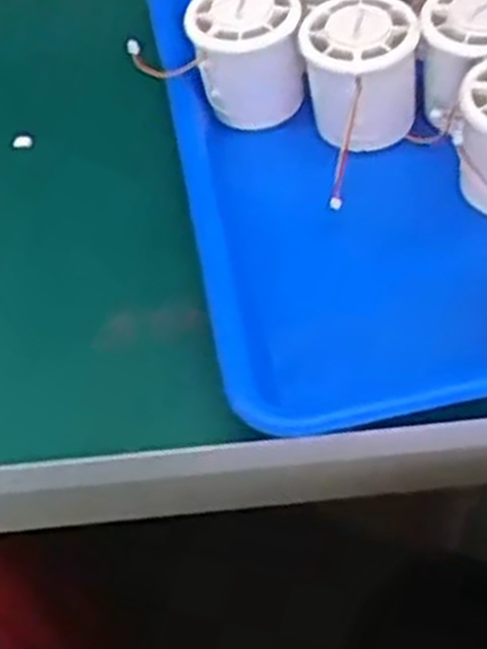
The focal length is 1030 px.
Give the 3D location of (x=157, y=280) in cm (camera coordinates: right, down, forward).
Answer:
(-4.3, -2.2, 52.5)

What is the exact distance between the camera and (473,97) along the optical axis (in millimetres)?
452

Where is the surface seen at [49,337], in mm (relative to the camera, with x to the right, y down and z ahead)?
(-95, 7, 515)

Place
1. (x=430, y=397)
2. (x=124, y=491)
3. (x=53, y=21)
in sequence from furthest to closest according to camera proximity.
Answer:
(x=53, y=21) > (x=124, y=491) > (x=430, y=397)

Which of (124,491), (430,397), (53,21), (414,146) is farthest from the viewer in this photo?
(53,21)

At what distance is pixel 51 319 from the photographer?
51.8 centimetres

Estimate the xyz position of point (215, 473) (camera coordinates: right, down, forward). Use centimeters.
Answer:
(-1.2, 6.4, 44.4)

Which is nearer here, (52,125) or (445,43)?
(445,43)

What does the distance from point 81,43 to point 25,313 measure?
17.1cm

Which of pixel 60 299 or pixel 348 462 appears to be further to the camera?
pixel 60 299

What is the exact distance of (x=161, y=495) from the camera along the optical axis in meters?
0.461

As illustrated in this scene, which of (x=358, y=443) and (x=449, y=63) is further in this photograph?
(x=449, y=63)

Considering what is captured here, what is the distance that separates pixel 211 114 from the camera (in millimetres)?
539

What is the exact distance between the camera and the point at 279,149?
1.757 feet

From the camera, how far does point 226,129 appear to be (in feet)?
1.772

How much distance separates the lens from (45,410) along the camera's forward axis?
50.7 centimetres

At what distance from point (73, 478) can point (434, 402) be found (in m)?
0.157

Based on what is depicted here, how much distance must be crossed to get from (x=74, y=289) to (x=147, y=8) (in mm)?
174

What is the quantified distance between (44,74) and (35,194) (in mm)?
78

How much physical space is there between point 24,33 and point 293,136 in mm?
180

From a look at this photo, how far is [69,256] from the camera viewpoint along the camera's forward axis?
53.2 centimetres

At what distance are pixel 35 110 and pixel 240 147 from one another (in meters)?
0.118

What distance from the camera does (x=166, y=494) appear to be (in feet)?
1.514
